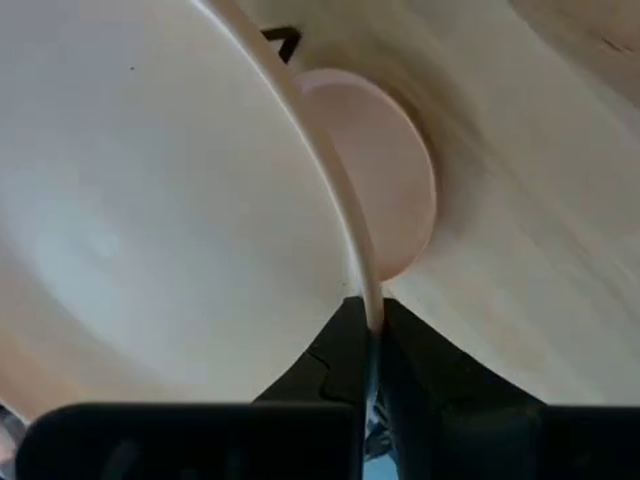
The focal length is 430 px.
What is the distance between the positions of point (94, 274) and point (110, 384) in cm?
4.5

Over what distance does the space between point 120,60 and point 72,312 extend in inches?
4.15

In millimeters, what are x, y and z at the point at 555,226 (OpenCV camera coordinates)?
(159, -9, 284)

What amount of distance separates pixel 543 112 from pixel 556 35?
44 mm

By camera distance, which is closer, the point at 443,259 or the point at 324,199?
the point at 324,199

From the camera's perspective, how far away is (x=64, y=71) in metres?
0.110

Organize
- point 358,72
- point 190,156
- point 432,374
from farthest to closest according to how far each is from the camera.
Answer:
point 358,72 → point 190,156 → point 432,374

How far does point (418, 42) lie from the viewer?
0.963ft

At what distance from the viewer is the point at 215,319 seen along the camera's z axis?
0.138m

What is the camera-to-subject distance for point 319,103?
363mm

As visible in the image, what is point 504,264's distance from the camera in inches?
12.52

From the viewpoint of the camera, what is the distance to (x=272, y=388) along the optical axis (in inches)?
2.48

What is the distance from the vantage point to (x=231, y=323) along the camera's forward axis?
135 mm

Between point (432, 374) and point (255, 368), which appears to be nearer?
point (432, 374)

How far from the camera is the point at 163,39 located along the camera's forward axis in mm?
91

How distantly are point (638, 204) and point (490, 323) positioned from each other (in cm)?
14.2

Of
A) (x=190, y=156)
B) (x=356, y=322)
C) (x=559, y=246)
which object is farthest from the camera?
(x=559, y=246)

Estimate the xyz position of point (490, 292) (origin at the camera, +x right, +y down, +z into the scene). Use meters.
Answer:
(0.135, 0.042, 0.335)

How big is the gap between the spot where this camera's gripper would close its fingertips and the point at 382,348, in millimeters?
19

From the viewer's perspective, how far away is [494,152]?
11.46 inches

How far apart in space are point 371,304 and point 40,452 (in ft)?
0.217

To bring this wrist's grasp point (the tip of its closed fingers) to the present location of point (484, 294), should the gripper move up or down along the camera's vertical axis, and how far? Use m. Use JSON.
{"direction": "down", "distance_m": 0.023}

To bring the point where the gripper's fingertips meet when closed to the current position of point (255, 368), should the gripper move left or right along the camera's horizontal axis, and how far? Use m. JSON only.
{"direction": "left", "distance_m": 0.035}

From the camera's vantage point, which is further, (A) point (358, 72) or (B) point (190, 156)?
(A) point (358, 72)

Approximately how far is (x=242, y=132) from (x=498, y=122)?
236 millimetres

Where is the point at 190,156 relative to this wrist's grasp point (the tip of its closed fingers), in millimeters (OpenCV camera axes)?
(-47, -41, 1)

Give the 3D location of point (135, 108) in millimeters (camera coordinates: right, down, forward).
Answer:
(-46, -32, 108)
